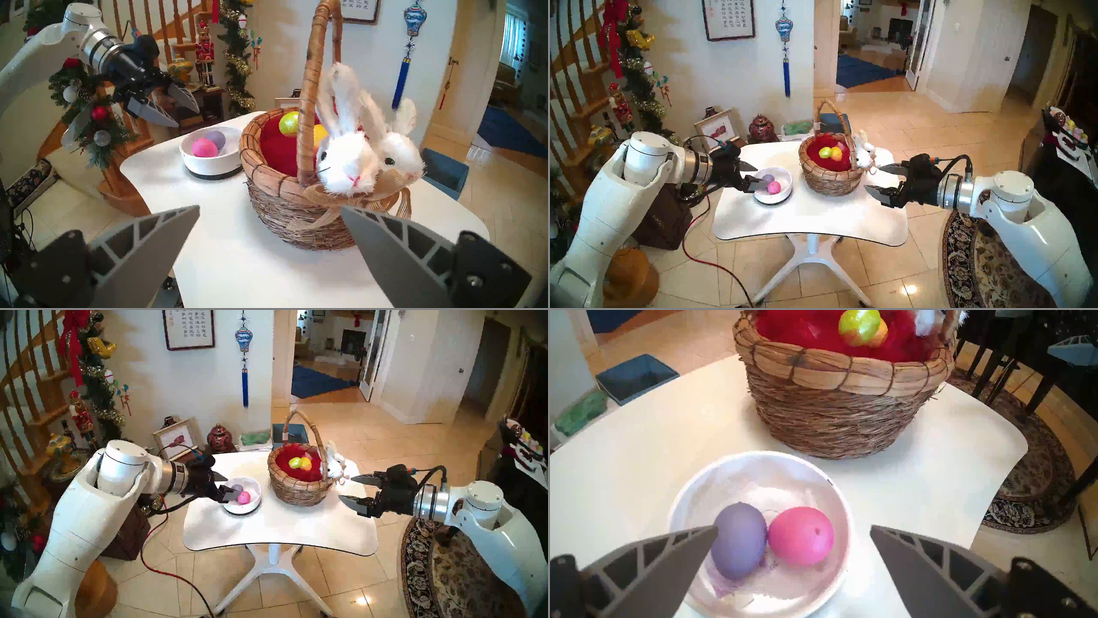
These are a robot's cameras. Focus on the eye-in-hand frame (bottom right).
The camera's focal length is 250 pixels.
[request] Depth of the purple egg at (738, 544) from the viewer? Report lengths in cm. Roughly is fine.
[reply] I'd estimate 17 cm.
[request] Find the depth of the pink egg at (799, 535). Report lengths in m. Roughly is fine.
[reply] Somewhere near 0.16 m.
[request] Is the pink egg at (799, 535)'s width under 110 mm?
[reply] yes
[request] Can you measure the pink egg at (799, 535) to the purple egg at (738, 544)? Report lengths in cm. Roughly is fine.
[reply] It comes to 4 cm.
